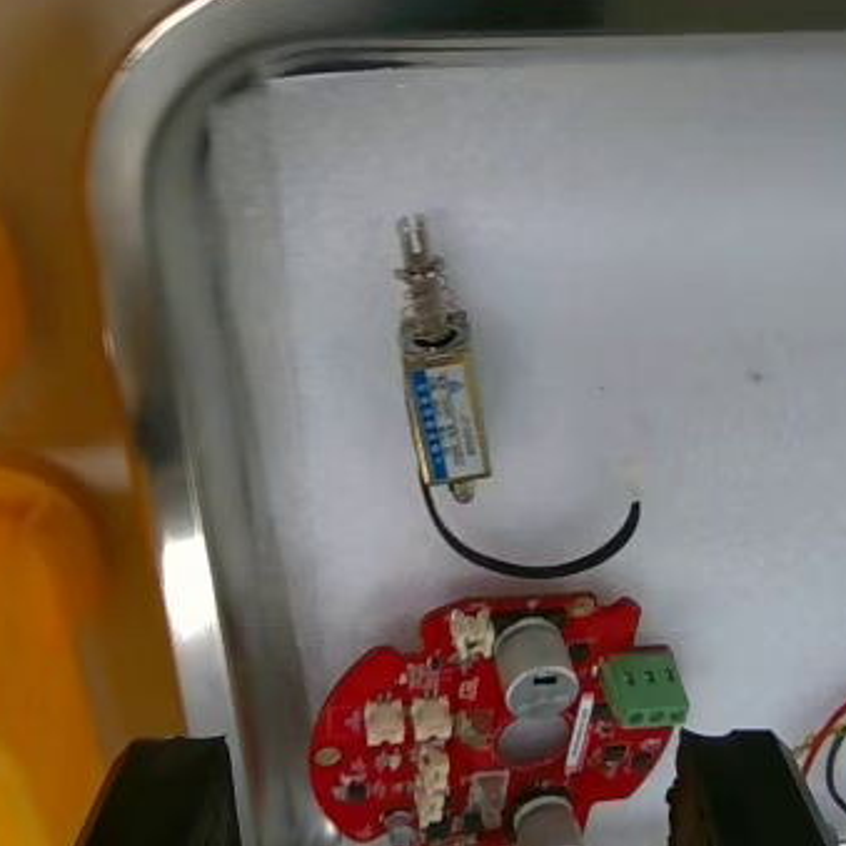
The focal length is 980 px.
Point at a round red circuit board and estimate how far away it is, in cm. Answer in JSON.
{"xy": [365, 757], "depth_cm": 22.8}
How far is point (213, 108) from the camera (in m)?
0.170
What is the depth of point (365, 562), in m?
0.219
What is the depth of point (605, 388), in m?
0.204
